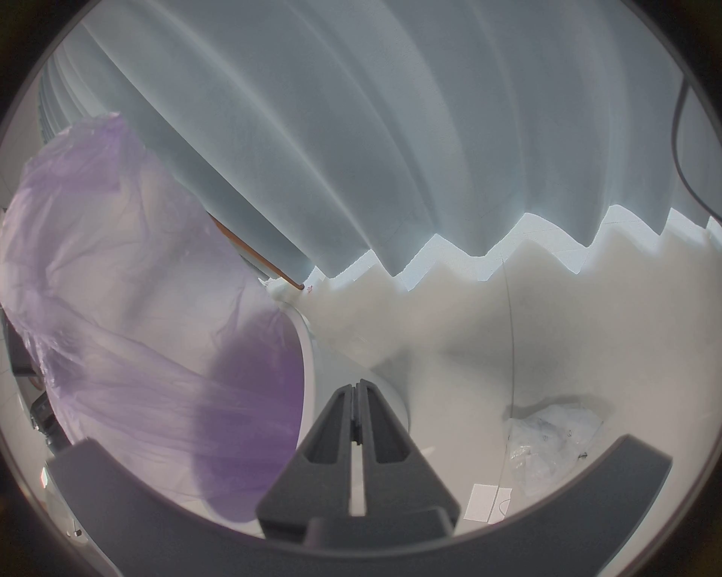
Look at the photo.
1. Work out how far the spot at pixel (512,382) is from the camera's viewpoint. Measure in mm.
About 218 millimeters
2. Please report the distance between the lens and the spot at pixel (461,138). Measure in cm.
About 17.7 centimeters
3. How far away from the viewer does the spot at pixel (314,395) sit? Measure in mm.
About 112 millimeters
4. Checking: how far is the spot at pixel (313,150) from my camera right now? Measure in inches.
About 9.2 inches
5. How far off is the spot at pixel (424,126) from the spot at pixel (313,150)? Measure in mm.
About 152 millimeters
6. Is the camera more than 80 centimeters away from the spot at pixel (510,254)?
No
